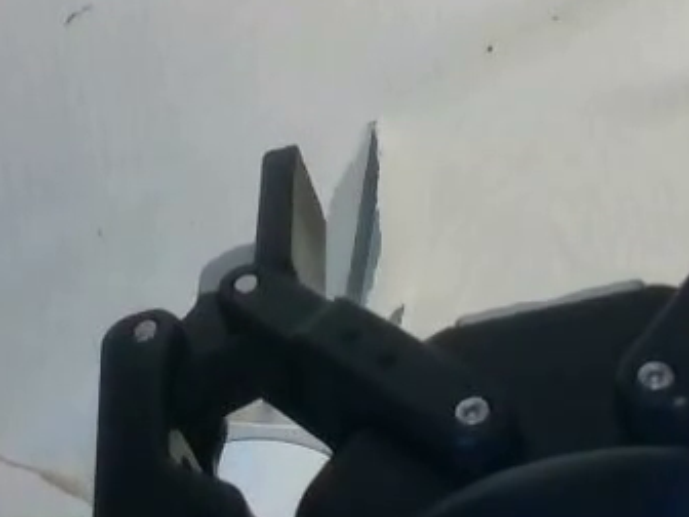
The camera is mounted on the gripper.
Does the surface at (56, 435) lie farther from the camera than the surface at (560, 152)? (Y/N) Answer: Y
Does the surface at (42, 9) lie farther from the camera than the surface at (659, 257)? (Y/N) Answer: N
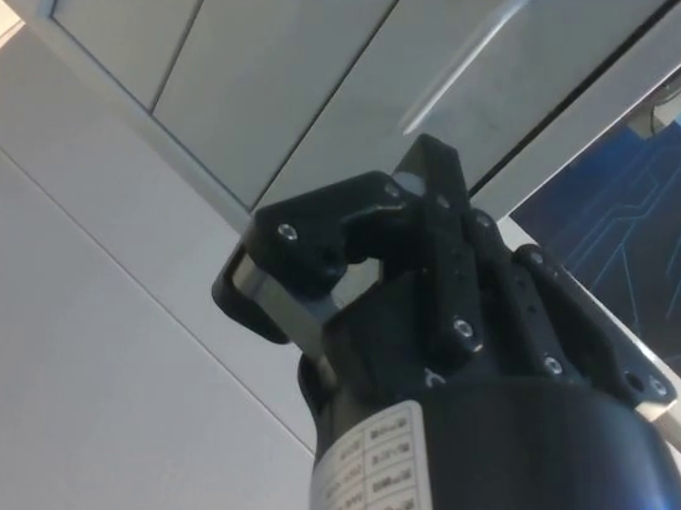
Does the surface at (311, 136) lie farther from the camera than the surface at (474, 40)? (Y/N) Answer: Y
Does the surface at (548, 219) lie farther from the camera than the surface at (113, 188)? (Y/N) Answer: Y
